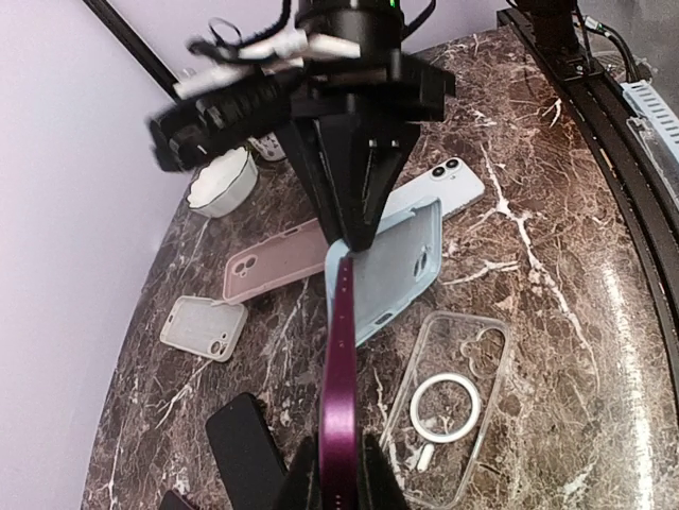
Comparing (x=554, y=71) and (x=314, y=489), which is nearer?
(x=314, y=489)

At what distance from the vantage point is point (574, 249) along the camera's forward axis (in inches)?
10.42

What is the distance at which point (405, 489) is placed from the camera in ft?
0.759

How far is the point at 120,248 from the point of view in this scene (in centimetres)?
60.9

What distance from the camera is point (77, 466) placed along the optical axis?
0.422 m

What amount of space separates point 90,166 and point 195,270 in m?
0.316

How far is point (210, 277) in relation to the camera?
1.650 ft

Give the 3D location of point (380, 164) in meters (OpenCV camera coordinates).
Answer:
(0.028, -0.052, 0.201)

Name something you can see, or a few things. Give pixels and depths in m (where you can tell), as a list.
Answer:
- clear case (446, 393)
- purple phone (340, 360): 0.080 m

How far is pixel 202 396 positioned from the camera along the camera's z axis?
0.385 m

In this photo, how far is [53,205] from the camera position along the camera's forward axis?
498 mm

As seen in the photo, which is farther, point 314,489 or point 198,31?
point 198,31

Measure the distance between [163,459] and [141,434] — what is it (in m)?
0.066

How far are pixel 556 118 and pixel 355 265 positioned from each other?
12.82 inches

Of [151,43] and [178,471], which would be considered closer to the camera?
[178,471]

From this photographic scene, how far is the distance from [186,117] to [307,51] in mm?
63

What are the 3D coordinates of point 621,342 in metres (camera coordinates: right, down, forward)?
(0.216, 0.064, 0.205)

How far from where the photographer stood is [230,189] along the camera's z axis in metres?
0.538
